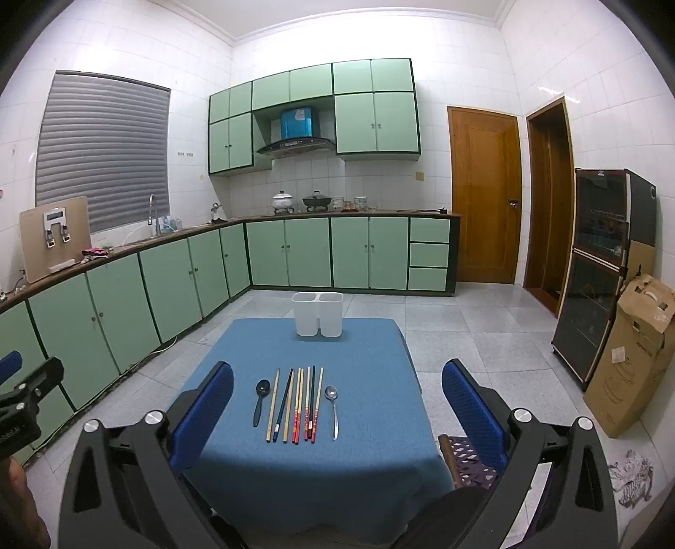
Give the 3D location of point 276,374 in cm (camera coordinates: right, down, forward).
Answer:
(-15.7, 22.1, 62.4)

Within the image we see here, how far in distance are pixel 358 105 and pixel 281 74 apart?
97.3 cm

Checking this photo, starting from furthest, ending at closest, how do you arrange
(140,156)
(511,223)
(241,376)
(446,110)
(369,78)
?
1. (511,223)
2. (446,110)
3. (369,78)
4. (140,156)
5. (241,376)

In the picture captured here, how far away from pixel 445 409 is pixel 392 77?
2.73m

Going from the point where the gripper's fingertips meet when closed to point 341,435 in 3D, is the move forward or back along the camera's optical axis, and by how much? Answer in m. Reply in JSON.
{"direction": "forward", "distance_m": 0.310}

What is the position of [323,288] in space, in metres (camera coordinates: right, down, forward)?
(-0.142, 0.006, 2.648)

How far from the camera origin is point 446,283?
7.659 feet

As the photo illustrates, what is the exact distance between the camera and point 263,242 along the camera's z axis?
262.3cm

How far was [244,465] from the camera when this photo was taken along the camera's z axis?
366 millimetres

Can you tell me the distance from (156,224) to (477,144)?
11.006 feet

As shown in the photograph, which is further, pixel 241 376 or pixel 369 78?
pixel 369 78

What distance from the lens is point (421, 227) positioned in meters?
2.22

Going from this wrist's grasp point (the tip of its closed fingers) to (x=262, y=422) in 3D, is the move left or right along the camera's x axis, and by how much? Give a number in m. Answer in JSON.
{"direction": "left", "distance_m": 0.157}

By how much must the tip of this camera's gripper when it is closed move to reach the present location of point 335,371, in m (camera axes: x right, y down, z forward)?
(-0.006, 0.177, 0.506)

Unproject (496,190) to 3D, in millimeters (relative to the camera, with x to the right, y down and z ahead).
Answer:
(1799, -1096, 2381)

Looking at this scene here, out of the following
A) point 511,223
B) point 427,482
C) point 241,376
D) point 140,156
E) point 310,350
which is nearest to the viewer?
point 427,482

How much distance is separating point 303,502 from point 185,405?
0.47m

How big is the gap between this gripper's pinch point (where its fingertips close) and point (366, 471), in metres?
0.36

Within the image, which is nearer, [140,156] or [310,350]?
[310,350]

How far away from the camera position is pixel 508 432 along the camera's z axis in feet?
0.20

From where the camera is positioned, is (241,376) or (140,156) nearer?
(241,376)

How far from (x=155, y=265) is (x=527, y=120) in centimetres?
388.1

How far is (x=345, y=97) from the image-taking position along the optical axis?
79.58 inches

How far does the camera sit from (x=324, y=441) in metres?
0.42

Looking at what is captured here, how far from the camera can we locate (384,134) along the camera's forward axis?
208.4 centimetres

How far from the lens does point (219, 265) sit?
2219mm

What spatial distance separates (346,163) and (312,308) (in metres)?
2.41
